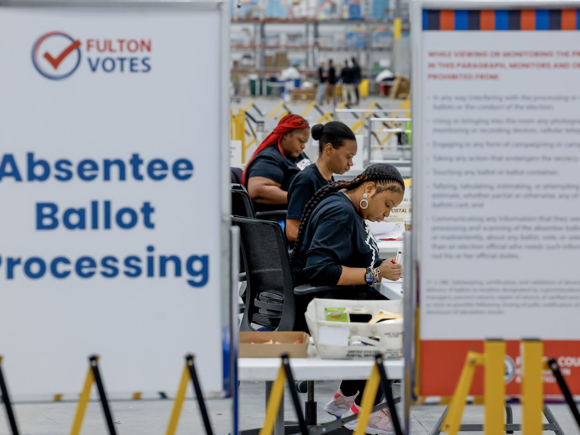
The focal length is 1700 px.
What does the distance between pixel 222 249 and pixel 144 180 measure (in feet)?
0.84

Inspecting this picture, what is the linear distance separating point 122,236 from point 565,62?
45.6 inches

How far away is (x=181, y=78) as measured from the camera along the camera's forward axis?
162 inches

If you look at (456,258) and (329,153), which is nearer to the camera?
(456,258)

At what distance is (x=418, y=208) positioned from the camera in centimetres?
412

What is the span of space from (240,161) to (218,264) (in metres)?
13.0

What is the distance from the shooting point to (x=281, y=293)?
293 inches

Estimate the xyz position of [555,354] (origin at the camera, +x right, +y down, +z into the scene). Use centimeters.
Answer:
(67, 35, 428)

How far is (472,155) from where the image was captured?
413cm

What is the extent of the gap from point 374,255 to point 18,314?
3332 millimetres

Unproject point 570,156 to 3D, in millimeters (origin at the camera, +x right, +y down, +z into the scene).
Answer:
(683, -149, 4144)

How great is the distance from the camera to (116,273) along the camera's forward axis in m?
4.20

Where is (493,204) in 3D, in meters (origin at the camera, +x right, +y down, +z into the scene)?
(0.50, -0.03, 4.15)

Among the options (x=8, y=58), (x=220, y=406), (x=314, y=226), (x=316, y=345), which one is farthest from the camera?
(x=220, y=406)

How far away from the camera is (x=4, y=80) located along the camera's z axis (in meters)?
4.07

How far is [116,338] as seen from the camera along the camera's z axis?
4.24 m

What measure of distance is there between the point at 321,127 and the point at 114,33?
24.8 ft

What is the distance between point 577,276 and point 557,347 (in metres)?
0.20

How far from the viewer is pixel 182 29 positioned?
411cm

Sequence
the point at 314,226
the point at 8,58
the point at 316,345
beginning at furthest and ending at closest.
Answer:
the point at 314,226
the point at 316,345
the point at 8,58

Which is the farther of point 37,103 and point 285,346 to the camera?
point 285,346

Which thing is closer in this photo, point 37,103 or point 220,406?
point 37,103

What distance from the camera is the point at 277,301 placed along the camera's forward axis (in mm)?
7527
